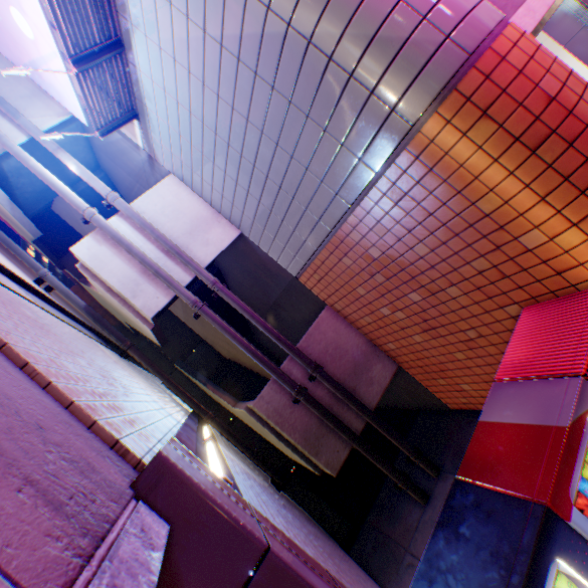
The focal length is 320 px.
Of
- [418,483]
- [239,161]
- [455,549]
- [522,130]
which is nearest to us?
[455,549]

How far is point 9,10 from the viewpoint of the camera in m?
4.50

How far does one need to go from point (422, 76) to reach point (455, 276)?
2466 mm

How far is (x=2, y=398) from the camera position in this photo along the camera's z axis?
1069mm

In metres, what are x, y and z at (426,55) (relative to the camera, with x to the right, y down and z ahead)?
(1.23, -2.23, 2.96)

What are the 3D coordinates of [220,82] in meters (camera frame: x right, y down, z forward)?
(-1.02, -2.92, 4.34)

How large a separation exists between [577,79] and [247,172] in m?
4.23

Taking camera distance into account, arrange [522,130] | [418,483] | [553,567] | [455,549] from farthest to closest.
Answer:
[418,483], [522,130], [455,549], [553,567]

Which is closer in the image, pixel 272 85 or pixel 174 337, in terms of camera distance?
pixel 272 85

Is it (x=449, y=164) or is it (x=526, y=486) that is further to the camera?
(x=449, y=164)

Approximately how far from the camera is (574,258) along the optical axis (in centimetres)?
329

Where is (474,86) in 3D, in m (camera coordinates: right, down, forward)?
(1.67, -1.92, 2.96)

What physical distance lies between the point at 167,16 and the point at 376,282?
4823 mm

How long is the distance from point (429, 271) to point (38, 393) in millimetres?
4481

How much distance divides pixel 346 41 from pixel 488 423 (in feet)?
13.2

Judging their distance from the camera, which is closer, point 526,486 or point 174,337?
point 526,486

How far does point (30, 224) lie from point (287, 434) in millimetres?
8353

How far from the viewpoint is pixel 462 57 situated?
115 inches

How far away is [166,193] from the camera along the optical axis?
275 inches

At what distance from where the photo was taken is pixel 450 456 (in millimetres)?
6373

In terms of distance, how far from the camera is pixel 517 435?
2.90 meters

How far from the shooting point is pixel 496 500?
266cm

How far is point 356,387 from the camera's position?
22.4 feet
